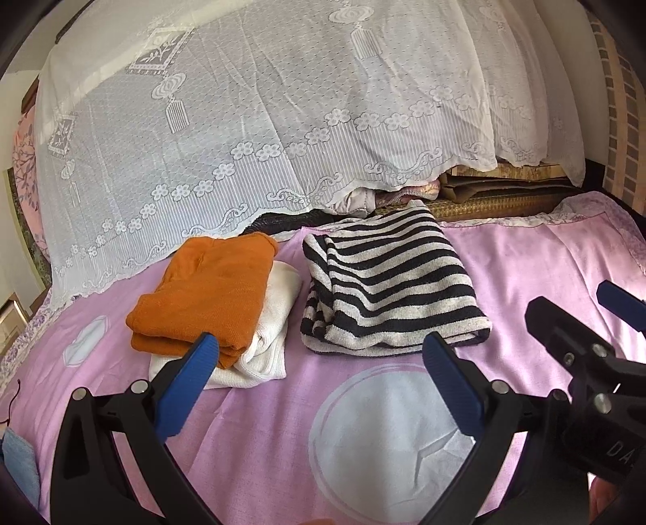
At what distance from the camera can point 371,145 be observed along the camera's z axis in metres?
0.46

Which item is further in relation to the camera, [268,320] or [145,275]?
[145,275]

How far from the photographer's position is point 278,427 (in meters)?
0.20

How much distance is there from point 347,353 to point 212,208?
0.46 metres

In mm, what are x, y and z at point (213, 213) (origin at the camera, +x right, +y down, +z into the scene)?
(-255, -122, 540)

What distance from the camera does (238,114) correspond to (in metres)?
0.45

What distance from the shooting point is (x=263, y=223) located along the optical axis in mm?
559

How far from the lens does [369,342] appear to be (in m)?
0.23

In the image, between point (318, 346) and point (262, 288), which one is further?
point (262, 288)

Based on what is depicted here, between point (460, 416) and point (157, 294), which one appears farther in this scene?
point (157, 294)

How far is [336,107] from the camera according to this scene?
1.442ft

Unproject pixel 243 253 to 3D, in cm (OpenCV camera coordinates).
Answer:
(-10.8, -1.7, 33.3)

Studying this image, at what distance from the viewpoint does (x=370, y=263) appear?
1.073 feet

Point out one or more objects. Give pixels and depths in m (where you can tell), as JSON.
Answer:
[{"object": "white lace cloth", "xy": [263, 120]}, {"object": "pink bedsheet", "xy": [544, 258]}, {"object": "folded black-and-white striped garment", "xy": [387, 286], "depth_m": 0.291}, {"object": "folded orange garment", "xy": [210, 291], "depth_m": 0.257}]

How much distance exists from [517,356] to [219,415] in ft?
1.06

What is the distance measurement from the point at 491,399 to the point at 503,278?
0.31 m

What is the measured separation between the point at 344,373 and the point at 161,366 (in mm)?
209

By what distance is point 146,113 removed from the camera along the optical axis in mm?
414
